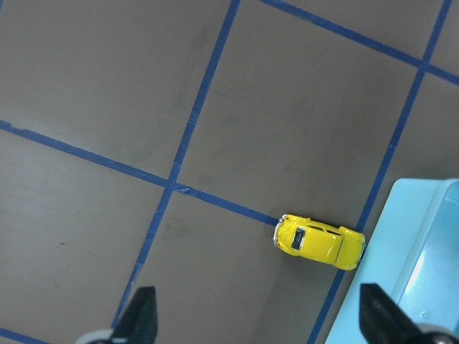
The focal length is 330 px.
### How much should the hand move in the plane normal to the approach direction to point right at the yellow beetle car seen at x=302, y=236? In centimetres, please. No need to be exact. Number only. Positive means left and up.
[-7, -4]

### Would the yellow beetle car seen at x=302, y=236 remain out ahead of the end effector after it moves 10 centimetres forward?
Yes

